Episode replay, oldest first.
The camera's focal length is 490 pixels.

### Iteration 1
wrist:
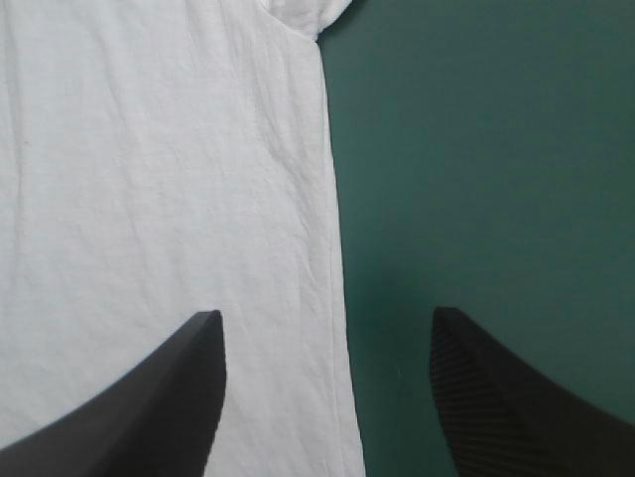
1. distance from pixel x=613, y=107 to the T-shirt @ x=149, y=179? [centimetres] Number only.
30.1
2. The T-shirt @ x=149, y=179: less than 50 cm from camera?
Yes
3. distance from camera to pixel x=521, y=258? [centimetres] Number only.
29.9
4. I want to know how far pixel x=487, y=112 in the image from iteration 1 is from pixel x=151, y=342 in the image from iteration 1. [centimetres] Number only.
26.0
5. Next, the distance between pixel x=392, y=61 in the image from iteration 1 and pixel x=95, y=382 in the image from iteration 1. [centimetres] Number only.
28.3

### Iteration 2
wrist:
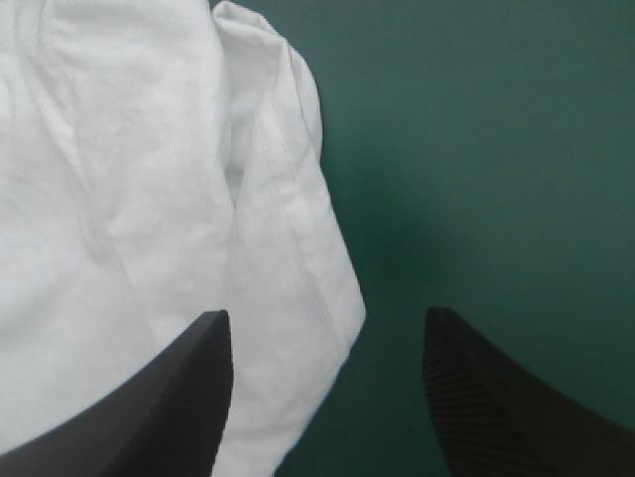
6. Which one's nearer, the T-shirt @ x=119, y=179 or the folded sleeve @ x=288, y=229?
folded sleeve
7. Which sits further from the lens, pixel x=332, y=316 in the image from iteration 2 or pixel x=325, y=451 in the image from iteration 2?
pixel x=325, y=451 in the image from iteration 2

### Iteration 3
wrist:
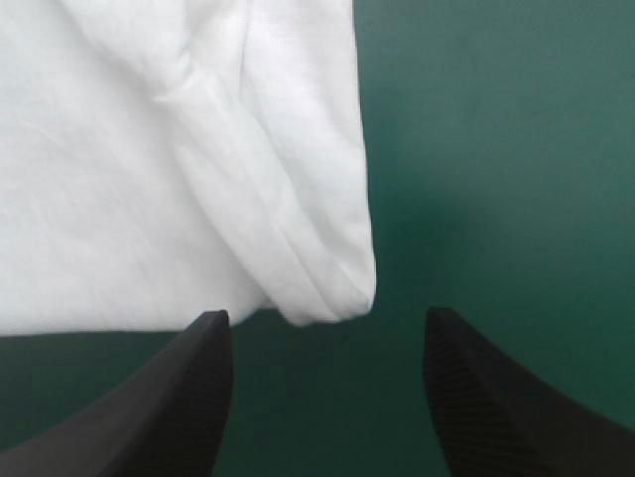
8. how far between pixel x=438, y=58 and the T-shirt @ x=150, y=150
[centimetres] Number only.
9.9
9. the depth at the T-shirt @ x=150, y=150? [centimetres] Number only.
16.3
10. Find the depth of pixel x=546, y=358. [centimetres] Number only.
17.8

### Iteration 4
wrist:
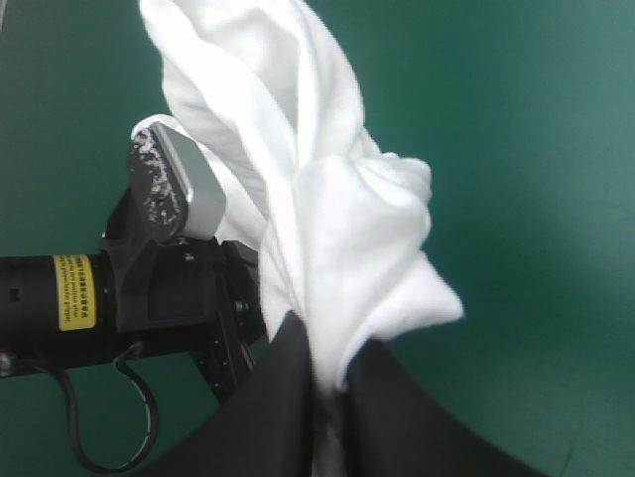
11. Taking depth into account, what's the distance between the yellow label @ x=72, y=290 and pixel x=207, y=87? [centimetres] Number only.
16.6
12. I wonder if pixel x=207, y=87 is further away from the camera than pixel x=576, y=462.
No
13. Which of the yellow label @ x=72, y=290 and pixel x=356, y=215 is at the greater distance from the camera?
yellow label @ x=72, y=290
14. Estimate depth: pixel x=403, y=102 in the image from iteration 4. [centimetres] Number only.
33.0
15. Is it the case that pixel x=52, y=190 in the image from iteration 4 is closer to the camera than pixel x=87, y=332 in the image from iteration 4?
No
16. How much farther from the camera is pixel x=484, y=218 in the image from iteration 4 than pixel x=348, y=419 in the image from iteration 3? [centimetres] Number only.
10.2
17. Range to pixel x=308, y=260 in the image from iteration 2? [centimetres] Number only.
18.4
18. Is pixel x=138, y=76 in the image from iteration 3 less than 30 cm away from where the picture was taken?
Yes
